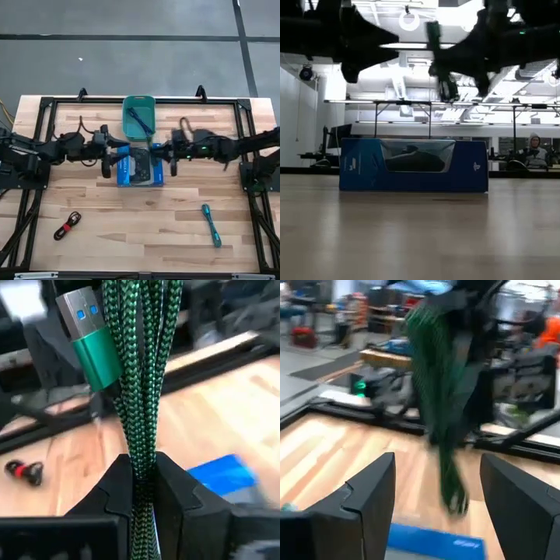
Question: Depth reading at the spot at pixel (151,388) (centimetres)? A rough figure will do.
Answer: As far as I can tell, the spot at pixel (151,388) is 9 centimetres from the camera.

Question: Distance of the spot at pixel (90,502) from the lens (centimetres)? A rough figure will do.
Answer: The camera sees the spot at pixel (90,502) at a depth of 6 centimetres.

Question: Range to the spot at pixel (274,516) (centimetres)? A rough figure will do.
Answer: The spot at pixel (274,516) appears at a camera distance of 4 centimetres.

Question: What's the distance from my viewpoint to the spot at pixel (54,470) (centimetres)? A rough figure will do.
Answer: Along the camera's viewing axis, the spot at pixel (54,470) is 46 centimetres out.

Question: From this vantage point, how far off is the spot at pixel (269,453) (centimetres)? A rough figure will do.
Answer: As far as I can tell, the spot at pixel (269,453) is 36 centimetres from the camera.

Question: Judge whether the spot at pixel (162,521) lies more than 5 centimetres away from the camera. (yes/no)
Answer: yes

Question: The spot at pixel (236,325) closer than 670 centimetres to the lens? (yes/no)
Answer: yes

